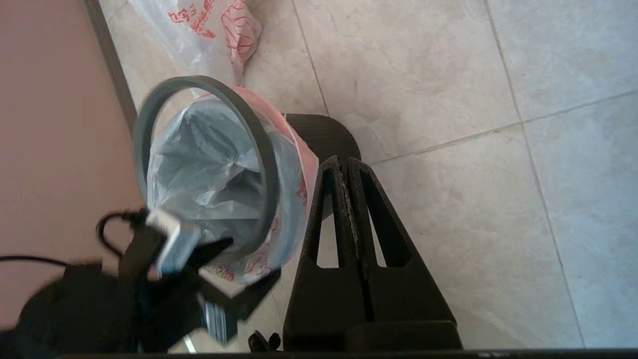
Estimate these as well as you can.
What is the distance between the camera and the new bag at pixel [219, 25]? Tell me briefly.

Maybe 0.572 m.

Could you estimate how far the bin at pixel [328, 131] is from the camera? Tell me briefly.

Depth: 0.568 m.

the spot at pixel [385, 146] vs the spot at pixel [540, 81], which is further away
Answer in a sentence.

The spot at pixel [385, 146] is the more distant one.

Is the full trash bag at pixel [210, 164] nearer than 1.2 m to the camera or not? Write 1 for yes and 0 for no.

1

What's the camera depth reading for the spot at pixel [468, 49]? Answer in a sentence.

Its depth is about 0.482 m.

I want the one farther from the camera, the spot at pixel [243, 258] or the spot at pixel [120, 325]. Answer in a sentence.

The spot at pixel [243, 258] is further away.

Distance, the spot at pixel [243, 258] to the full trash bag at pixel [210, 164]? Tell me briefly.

0.166 m or so.

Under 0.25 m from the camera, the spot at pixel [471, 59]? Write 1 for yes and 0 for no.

0

